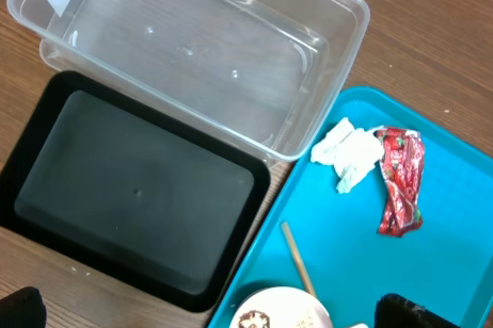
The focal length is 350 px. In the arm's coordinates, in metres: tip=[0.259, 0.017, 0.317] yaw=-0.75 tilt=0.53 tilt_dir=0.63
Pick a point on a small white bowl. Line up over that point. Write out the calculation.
Small white bowl: at (275, 300)
Where the gripper would land: (181, 231)
Offset right in the picture ≈ 0.109 m
Offset up in the picture ≈ -0.079 m
Picture right, in the arm's axes = (cos(yaw), sin(yaw)) = (cos(-0.75), sin(-0.75)) = (0.732, -0.682)
Picture up, in the arm's axes = (-sin(yaw), cos(yaw)) = (0.682, 0.732)
Move = offset right × picture right + offset up × picture up = 0.109 × (0.732, -0.682) + (-0.079) × (0.682, 0.732) = (0.026, -0.132) m
New position = tip + move = (0.259, 0.017) + (0.026, -0.132) = (0.285, -0.115) m
Distance to move = √(0.026² + (-0.132)²) = 0.135 m
Lined up before moving (within 0.02 m)? 0.135 ≥ 0.02, so no
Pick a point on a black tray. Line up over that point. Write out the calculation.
Black tray: at (126, 190)
Where the gripper would land: (181, 231)
Offset right in the picture ≈ -0.065 m
Offset up in the picture ≈ 0.049 m
Picture right, in the arm's axes = (cos(yaw), sin(yaw)) = (cos(-0.75), sin(-0.75)) = (0.732, -0.682)
Picture up, in the arm's axes = (-sin(yaw), cos(yaw)) = (0.682, 0.732)
Move = offset right × picture right + offset up × picture up = -0.065 × (0.732, -0.682) + 0.049 × (0.682, 0.732) = (-0.014, 0.080) m
New position = tip + move = (0.259, 0.017) + (-0.014, 0.080) = (0.245, 0.097) m
Distance to move = √((-0.014)² + 0.080²) = 0.081 m
Lined up before moving (within 0.02 m)? 0.081 ≥ 0.02, so no
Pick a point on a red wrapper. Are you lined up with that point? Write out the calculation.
Red wrapper: at (403, 145)
Where the gripper would land: (181, 231)
Offset right in the picture ≈ 0.269 m
Offset up in the picture ≈ 0.106 m
Picture right, in the arm's axes = (cos(yaw), sin(yaw)) = (cos(-0.75), sin(-0.75)) = (0.732, -0.682)
Picture up, in the arm's axes = (-sin(yaw), cos(yaw)) = (0.682, 0.732)
Move = offset right × picture right + offset up × picture up = 0.269 × (0.732, -0.682) + 0.106 × (0.682, 0.732) = (0.269, -0.106) m
New position = tip + move = (0.259, 0.017) + (0.269, -0.106) = (0.528, -0.089) m
Distance to move = √(0.269² + (-0.106)²) = 0.289 m
Lined up (within 0.02 m)? 0.289 ≥ 0.02, so no
